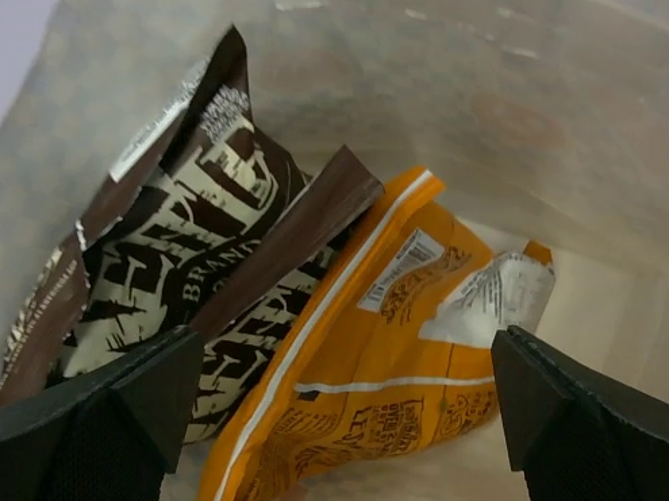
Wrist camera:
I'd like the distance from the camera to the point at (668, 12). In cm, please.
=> 13.1
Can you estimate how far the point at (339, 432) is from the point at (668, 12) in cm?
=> 18.8
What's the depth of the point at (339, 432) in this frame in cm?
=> 22.5
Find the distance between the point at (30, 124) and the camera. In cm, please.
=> 19.9
